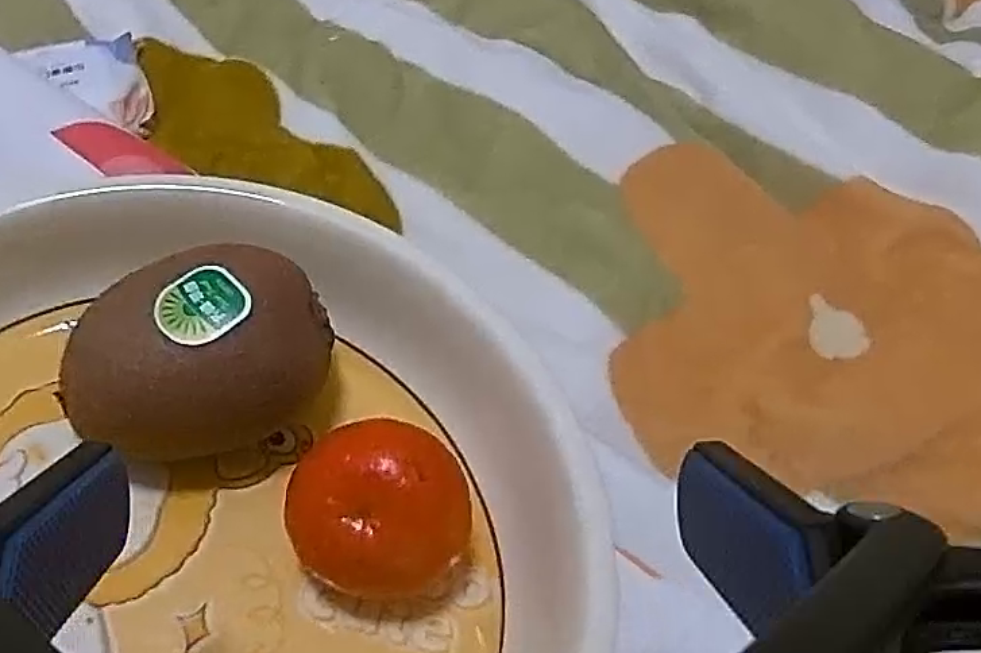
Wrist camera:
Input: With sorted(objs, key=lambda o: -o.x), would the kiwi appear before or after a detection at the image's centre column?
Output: after
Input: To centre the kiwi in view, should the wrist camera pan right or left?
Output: left
